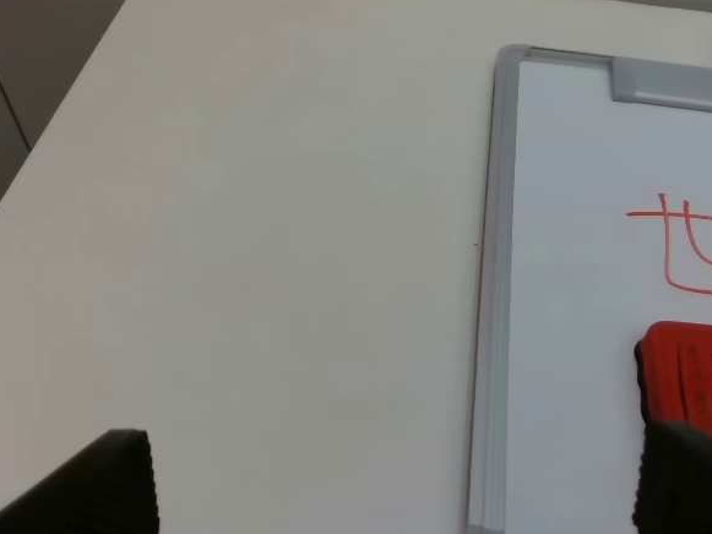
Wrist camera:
Input: From the camera, how far is the surface at x=537, y=169 (metres)? Round it. Tell me briefly.
Output: The camera is 0.49 m from the surface at x=537, y=169.
Input: Measure how much further back the surface at x=549, y=11 is relative to the surface at x=571, y=342. Report lengths in metres. Round it. Tell me briefly.
Output: It's 0.20 m farther away.
Input: Compute the depth of the eraser near x=705, y=375 in camera coordinates. Report lengths in metres. Round it. Tell me briefly.
Output: Close to 0.38 m.
Input: How far is the surface at x=550, y=254 from me, looking through this camera (metres)? Round it. Tell me briefly.
Output: 0.44 m.
Input: Tell me if the surface at x=347, y=265 is nearer to the camera than 1 m.
Output: yes
Input: Can you measure the eraser near x=705, y=375 to the surface at x=550, y=254 (metres)? Round it. Tell me briefly.
Output: The distance is about 0.11 m.
Input: What depth does the camera see the surface at x=504, y=23 at (metres)? Round it. Tell me briefly.
Output: 0.59 m, roughly.
